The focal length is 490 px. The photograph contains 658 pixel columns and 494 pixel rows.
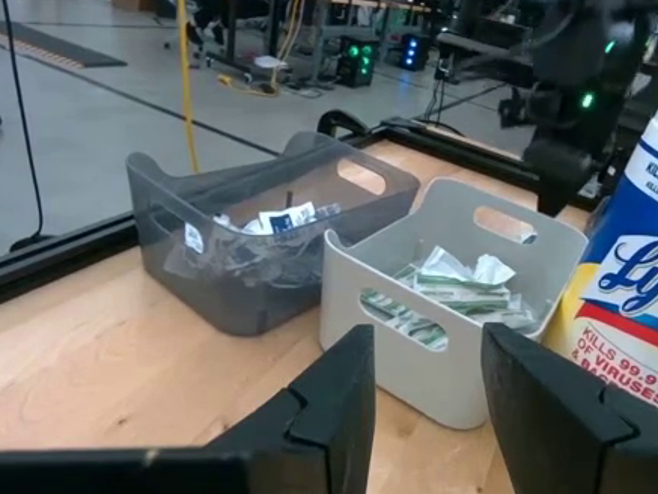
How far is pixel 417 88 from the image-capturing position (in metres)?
4.196

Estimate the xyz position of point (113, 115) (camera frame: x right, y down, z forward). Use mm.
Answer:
(-1157, -714, 2777)

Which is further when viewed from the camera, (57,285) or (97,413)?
(57,285)

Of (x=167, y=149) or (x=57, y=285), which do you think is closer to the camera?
(x=57, y=285)

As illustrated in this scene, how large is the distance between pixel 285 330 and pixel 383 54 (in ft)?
14.858

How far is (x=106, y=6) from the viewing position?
183.39 inches

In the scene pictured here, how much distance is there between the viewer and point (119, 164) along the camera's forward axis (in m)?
2.266

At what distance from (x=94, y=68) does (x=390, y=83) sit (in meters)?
2.280

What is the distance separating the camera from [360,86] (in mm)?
4199

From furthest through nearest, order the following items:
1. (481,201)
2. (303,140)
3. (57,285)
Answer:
(303,140) → (481,201) → (57,285)

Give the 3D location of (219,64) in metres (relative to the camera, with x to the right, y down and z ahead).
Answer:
(-0.873, -1.473, 4.051)

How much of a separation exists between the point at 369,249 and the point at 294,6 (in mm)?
3965

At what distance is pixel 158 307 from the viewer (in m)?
0.334

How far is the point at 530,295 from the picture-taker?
39.4 cm

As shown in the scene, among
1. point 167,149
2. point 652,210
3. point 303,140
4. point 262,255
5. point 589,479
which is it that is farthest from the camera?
point 167,149

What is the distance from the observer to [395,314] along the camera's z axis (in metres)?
0.288

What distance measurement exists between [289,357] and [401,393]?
0.074 meters

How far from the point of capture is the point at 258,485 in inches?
1.46

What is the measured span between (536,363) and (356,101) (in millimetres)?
3938

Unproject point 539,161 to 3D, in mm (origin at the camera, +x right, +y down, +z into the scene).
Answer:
(185, -75, 411)

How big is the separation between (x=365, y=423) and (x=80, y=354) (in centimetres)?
25.2

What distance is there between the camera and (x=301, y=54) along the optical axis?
414.6 cm

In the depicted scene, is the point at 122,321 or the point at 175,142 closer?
the point at 122,321
